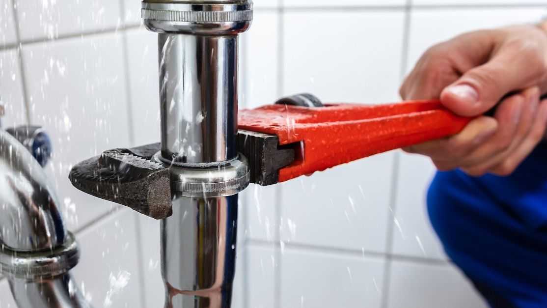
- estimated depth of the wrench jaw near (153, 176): 12.5 inches
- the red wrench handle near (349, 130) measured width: 1.1 inches
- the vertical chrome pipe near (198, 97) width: 1.2 inches
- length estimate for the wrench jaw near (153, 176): 3.6 inches
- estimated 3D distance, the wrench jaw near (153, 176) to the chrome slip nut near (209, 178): 1.0 inches
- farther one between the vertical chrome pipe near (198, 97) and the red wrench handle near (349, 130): The red wrench handle
